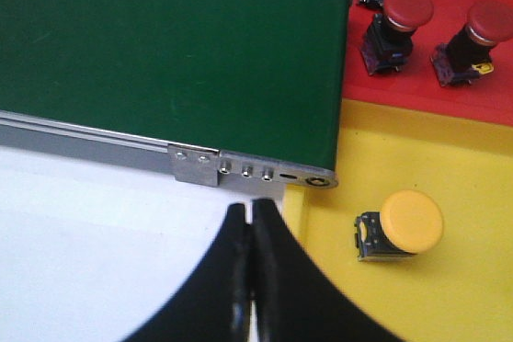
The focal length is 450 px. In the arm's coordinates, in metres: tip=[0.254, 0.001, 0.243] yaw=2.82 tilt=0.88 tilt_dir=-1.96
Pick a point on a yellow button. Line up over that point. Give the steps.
Yellow button: at (412, 222)
Where the gripper would land: (235, 324)
Offset right in the image ≈ 0.104 m
Offset up in the image ≈ 0.046 m
Image right, in the arm's axes = (cos(yaw), sin(yaw)) = (cos(2.82), sin(2.82)) = (-0.949, 0.316)
Image up, in the arm's axes = (-sin(yaw), cos(yaw)) = (-0.316, -0.949)
Move = offset right × image right + offset up × image up = 0.104 × (-0.949, 0.316) + 0.046 × (-0.316, -0.949) = (-0.113, -0.011) m
New position = tip + move = (0.254, 0.001) + (-0.113, -0.011) = (0.141, -0.010) m
Distance to move = √((-0.113)² + (-0.011)²) = 0.114 m
Lined up to begin with (within 0.02 m)? 0.114 ≥ 0.02, so no
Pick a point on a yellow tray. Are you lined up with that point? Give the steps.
Yellow tray: at (473, 290)
Where the gripper would land: (235, 324)
Offset right in the image ≈ 0.171 m
Offset up in the image ≈ 0.020 m
Image right, in the arm's axes = (cos(yaw), sin(yaw)) = (cos(2.82), sin(2.82)) = (-0.949, 0.316)
Image up, in the arm's axes = (-sin(yaw), cos(yaw)) = (-0.316, -0.949)
Move = offset right × image right + offset up × image up = 0.171 × (-0.949, 0.316) + 0.020 × (-0.316, -0.949) = (-0.169, 0.035) m
New position = tip + move = (0.254, 0.001) + (-0.169, 0.035) = (0.085, 0.036) m
Distance to move = √((-0.169)² + 0.035²) = 0.173 m
Lined up (within 0.02 m)? 0.173 ≥ 0.02, so no
